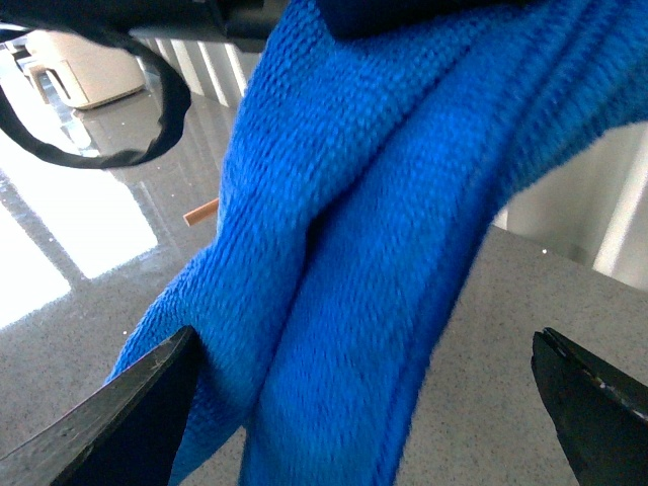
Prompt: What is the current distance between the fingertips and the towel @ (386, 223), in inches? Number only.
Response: 1.5

